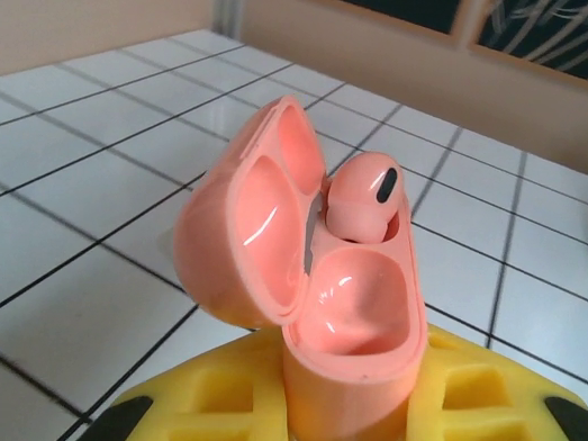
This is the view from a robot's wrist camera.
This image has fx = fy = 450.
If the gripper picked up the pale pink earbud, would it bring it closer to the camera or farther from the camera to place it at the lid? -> closer
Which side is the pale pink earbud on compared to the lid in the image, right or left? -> right
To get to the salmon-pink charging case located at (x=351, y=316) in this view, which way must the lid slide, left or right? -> right
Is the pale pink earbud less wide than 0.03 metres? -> yes
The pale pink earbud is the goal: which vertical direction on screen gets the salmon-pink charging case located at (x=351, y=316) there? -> up
